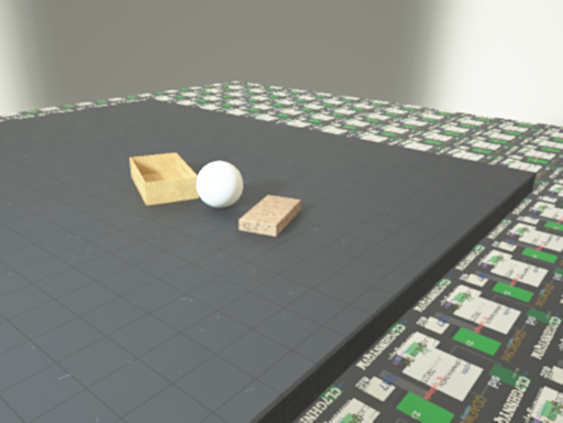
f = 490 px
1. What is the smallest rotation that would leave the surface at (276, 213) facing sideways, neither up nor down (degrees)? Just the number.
90
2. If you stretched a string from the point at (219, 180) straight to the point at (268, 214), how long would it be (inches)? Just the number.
2.6
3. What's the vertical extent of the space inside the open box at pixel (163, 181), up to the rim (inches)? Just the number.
1.0
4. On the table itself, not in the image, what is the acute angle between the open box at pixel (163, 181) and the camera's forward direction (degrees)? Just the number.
25
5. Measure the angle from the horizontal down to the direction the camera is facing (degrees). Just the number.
23
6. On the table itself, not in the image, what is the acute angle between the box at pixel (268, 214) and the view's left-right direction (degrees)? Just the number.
69
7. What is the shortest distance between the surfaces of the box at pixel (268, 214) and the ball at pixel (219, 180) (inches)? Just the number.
1.0
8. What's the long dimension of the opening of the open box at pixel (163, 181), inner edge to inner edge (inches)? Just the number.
4.2
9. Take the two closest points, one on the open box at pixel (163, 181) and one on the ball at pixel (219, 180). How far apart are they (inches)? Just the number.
0.5
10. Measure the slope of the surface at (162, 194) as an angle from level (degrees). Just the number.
90
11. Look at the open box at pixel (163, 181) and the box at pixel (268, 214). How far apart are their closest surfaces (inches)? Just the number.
3.3
